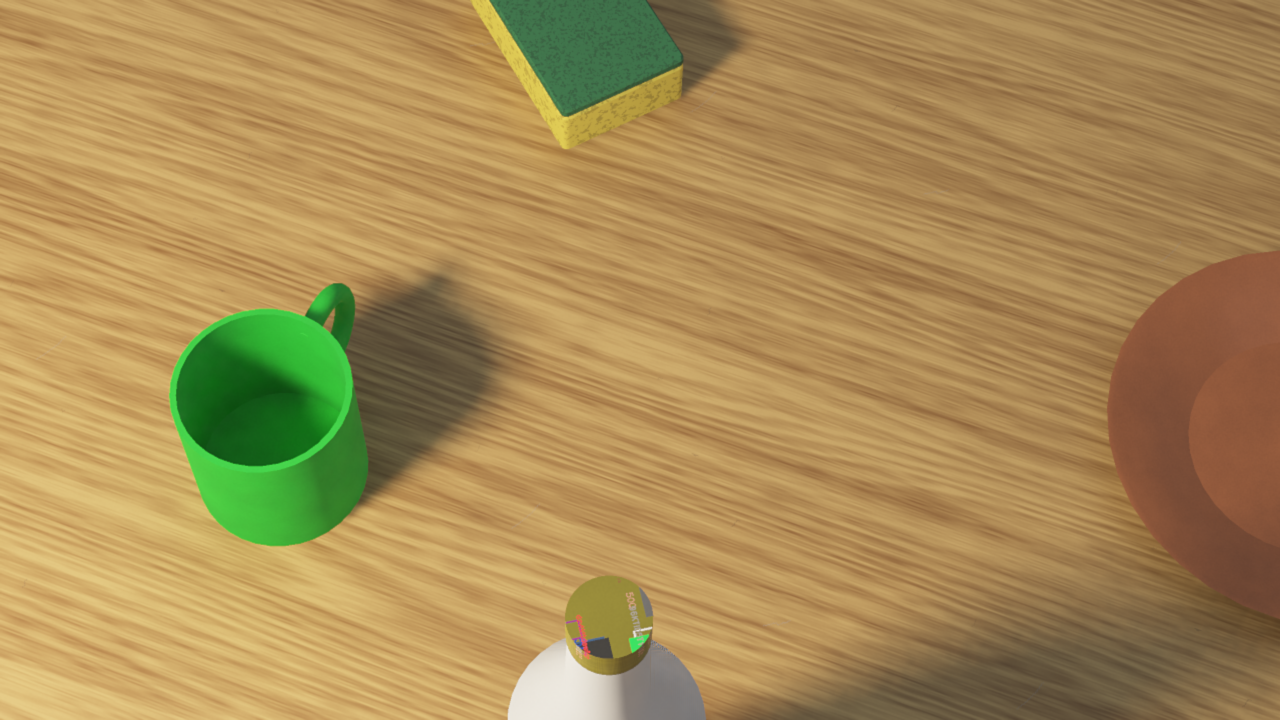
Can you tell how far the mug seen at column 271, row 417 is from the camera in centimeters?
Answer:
approx. 116.8 cm
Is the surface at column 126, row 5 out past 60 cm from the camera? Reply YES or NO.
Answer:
YES
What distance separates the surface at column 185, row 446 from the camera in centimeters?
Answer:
approx. 108.0 cm
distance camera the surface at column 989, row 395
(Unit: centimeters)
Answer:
approx. 118.5 cm
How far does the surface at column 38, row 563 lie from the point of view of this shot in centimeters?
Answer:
approx. 113.5 cm
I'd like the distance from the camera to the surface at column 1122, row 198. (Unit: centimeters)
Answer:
approx. 123.8 cm
